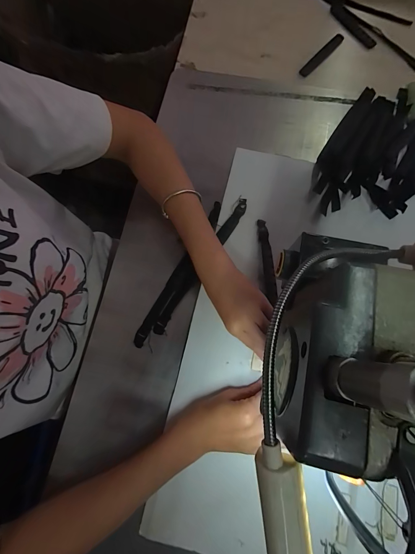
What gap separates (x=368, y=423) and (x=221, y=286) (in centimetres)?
21.3

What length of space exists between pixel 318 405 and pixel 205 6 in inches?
27.29

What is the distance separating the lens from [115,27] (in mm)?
641

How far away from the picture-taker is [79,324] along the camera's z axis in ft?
1.255

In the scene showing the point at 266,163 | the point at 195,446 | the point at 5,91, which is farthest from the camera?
the point at 266,163

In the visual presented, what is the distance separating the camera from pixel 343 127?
442 millimetres

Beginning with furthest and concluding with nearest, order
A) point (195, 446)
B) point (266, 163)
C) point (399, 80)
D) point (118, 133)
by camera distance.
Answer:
point (399, 80) > point (266, 163) > point (118, 133) > point (195, 446)

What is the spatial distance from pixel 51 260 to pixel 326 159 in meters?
0.417

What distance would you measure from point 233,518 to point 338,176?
475 mm

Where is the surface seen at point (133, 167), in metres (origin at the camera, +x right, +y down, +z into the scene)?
(-0.097, -0.144, 0.355)

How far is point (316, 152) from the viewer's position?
0.439m

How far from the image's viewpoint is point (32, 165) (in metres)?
0.286

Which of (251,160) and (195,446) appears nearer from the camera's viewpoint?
(195,446)

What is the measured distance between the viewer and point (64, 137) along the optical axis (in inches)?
10.81

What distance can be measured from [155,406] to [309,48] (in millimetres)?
640

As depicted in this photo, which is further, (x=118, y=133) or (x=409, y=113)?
(x=409, y=113)

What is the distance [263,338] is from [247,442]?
0.365ft

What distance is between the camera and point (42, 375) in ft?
1.084

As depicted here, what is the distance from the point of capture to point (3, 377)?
259 mm

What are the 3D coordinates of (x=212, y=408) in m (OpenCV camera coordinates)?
(0.005, 0.150, 0.307)

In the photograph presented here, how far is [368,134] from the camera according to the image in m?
0.426

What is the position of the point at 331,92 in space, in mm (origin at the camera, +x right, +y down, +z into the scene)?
(213, -315, 463)

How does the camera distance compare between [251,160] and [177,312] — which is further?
[251,160]
